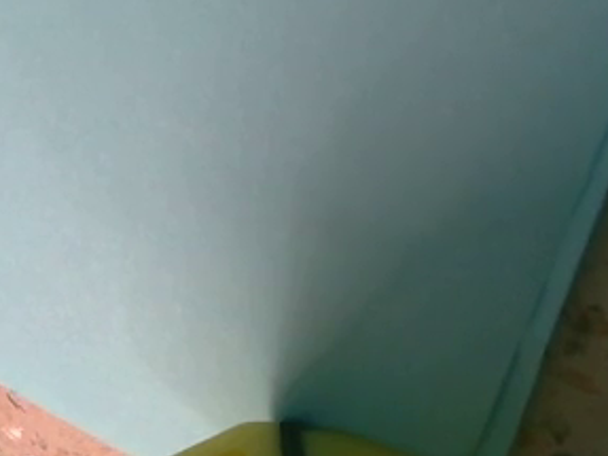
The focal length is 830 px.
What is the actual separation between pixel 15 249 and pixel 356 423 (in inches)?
1.91

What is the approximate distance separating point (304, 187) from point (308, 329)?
1.7cm

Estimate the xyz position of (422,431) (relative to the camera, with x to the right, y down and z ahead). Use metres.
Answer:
(0.011, 0.020, 0.083)

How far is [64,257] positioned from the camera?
0.328ft

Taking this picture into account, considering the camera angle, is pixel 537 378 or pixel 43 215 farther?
pixel 43 215

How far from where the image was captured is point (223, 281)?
0.285 ft

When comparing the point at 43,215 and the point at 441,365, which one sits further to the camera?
the point at 43,215

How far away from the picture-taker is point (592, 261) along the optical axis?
0.208 ft

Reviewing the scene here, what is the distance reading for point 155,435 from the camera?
11.0cm

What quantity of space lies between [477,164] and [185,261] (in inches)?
1.44

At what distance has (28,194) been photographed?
0.10 metres

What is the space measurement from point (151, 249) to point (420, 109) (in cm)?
3.8

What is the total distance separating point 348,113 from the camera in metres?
0.07

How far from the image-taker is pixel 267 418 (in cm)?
9.5

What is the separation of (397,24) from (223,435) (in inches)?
1.87

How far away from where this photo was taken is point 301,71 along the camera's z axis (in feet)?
0.22

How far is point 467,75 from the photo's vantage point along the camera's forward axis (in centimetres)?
6.1

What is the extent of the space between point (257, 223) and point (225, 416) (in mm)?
30

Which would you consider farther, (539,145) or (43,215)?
(43,215)

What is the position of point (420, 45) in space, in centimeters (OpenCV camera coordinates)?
(0.9, -1.4, 6.1)

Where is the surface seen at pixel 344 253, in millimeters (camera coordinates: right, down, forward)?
(4, 2, 76)
